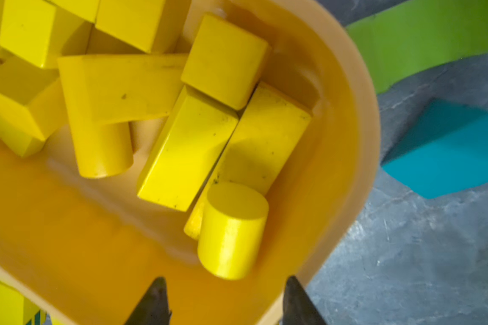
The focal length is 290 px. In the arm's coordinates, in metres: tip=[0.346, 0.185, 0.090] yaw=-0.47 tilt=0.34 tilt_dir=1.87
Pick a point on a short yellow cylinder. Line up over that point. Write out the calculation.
Short yellow cylinder: at (232, 229)
Going straight down, the gripper lands at: (241, 241)
Error right in the image ≈ -0.004 m
Error up in the image ≈ 0.005 m
Image right, in the arm's axes = (cos(yaw), sin(yaw)) = (cos(-0.47), sin(-0.47)) = (0.892, -0.453)
Image up, in the arm's axes = (-sin(yaw), cos(yaw)) = (0.453, 0.892)
Move = error right * image right + error up * image up = -0.004 * (0.892, -0.453) + 0.005 * (0.453, 0.892) = (-0.001, 0.006) m
Target = tip + move = (0.346, 0.185) + (-0.001, 0.006) = (0.345, 0.191) m
Distance to move = sqrt((-0.001)^2 + 0.006^2) = 0.006 m
Lined up before moving (within 0.02 m)? 0.006 < 0.02, so yes
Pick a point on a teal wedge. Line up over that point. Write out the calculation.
Teal wedge: at (465, 150)
Going straight down, the gripper lands at: (241, 241)
Error right in the image ≈ 0.087 m
Error up in the image ≈ 0.039 m
Image right, in the arm's axes = (cos(yaw), sin(yaw)) = (cos(-0.47), sin(-0.47)) = (0.892, -0.453)
Image up, in the arm's axes = (-sin(yaw), cos(yaw)) = (0.453, 0.892)
Move = error right * image right + error up * image up = 0.087 * (0.892, -0.453) + 0.039 * (0.453, 0.892) = (0.095, -0.005) m
Target = tip + move = (0.346, 0.185) + (0.095, -0.005) = (0.441, 0.180) m
Distance to move = sqrt(0.095^2 + (-0.005)^2) = 0.095 m
Lined up before moving (within 0.02 m)? 0.095 >= 0.02, so no
